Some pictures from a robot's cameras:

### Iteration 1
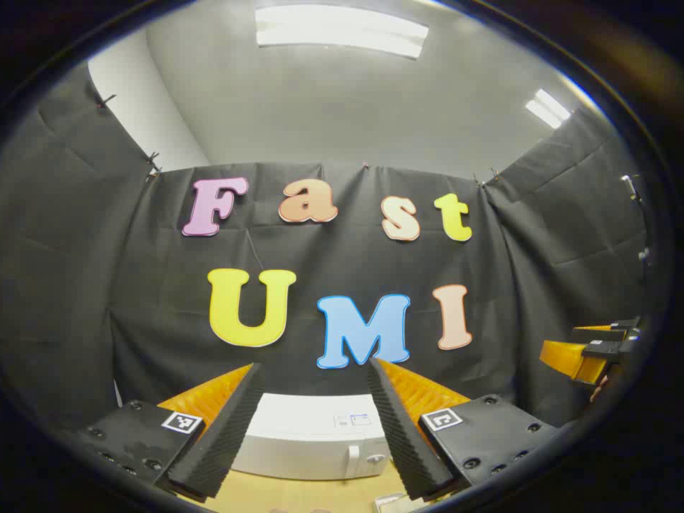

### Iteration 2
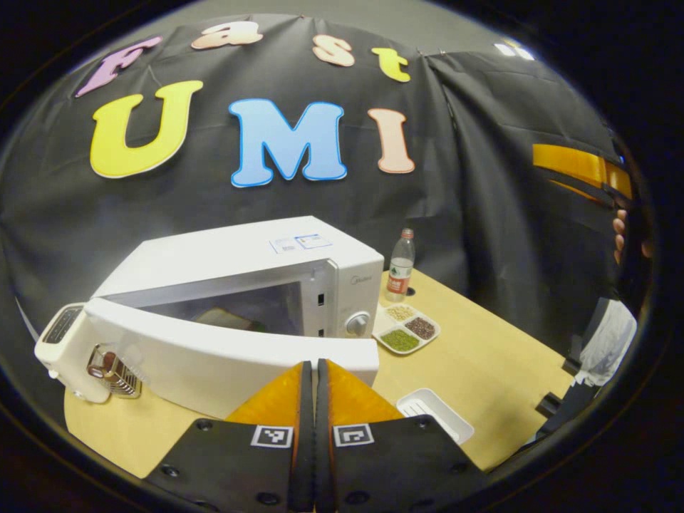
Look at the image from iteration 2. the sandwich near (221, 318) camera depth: 0.419 m
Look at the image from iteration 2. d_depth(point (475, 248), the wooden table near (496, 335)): 0.371 m
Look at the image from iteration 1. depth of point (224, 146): 2.135 m
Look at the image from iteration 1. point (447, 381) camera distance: 0.750 m
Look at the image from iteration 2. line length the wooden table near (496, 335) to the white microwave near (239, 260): 0.657 m
